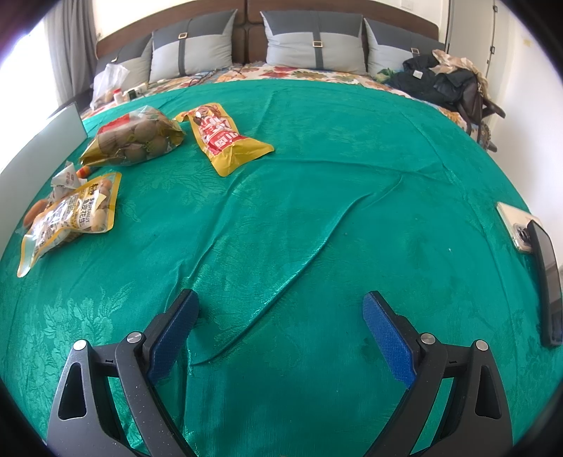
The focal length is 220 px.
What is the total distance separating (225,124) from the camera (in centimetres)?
21.3

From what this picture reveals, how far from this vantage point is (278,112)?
0.912 ft

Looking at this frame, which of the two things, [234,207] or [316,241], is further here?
[234,207]

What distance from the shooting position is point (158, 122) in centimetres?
19.1

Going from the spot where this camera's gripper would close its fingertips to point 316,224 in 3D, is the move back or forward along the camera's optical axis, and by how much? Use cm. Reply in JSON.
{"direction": "forward", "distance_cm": 1.9}

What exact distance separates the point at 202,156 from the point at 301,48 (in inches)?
43.49

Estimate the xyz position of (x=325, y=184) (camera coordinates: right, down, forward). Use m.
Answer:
(0.039, -0.039, 0.174)

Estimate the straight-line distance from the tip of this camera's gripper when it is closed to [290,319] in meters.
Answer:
0.023

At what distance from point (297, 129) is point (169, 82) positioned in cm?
114.2

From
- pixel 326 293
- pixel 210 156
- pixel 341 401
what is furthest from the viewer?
pixel 210 156

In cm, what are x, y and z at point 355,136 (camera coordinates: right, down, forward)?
(9.3, -11.5, 23.2)

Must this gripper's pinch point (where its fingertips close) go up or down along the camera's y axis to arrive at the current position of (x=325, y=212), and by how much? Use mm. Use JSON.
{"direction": "up", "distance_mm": 51}

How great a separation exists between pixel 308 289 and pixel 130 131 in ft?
0.757

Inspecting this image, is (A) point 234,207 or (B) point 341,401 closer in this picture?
(B) point 341,401

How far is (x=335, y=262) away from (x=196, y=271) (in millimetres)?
87

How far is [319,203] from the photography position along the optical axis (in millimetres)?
161

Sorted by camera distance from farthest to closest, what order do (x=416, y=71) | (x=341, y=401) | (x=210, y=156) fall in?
(x=416, y=71) → (x=210, y=156) → (x=341, y=401)

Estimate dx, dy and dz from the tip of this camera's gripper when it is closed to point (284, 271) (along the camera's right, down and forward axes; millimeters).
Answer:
(3, -13, -3)

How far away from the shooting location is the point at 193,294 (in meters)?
0.104

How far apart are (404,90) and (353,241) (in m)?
1.040

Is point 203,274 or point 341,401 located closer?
point 341,401

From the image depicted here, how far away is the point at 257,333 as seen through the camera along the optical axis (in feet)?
0.341

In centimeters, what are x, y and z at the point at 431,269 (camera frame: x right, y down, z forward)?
(10.8, 2.6, 12.3)

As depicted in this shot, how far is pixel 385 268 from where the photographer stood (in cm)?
12.6

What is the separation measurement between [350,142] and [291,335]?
210 mm

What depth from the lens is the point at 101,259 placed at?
129mm

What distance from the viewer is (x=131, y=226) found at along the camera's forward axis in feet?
0.491
